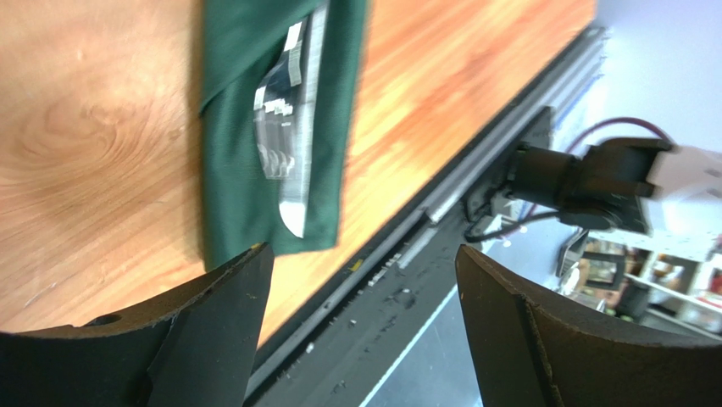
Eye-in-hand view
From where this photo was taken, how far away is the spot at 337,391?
The spot at 337,391 sits about 31.8 cm away.
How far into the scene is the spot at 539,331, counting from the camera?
Its depth is about 7.7 cm.
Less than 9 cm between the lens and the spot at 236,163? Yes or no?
no
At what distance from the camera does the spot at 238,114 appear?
Around 17.5 cm.
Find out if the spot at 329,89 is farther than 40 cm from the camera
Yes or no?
no
